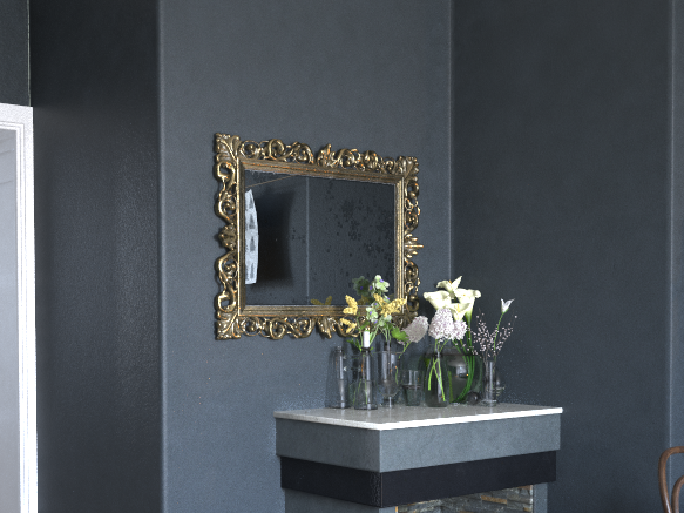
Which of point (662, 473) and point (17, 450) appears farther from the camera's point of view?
point (17, 450)

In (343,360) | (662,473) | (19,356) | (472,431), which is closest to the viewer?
(662,473)

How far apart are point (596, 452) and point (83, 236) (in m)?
2.22

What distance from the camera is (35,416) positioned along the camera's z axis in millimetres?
4543

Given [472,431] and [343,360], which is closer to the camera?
[472,431]

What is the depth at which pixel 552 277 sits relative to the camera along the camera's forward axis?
4290 millimetres

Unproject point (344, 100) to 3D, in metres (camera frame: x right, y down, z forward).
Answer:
(0.01, -0.64, 4.35)

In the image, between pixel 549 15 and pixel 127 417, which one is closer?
pixel 127 417

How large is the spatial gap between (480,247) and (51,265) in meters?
1.86

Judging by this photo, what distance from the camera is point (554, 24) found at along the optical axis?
4341mm

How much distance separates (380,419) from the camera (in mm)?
3726

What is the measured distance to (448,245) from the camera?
4.71 metres

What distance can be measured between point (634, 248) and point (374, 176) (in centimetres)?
108

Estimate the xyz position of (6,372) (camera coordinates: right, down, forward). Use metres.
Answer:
(-1.61, 0.55, 4.88)

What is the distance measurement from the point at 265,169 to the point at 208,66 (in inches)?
17.3

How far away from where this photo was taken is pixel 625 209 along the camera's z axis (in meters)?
4.04

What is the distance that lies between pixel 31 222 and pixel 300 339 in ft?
4.53

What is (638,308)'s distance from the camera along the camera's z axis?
13.0 ft

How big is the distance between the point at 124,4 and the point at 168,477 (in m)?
1.78

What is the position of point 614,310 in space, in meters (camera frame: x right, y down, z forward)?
(1.04, 0.21, 4.06)

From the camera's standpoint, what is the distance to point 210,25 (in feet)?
12.9

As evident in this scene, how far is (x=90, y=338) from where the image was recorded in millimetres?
4154

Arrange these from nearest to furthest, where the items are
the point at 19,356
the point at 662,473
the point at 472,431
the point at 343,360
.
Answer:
the point at 662,473 < the point at 472,431 < the point at 343,360 < the point at 19,356
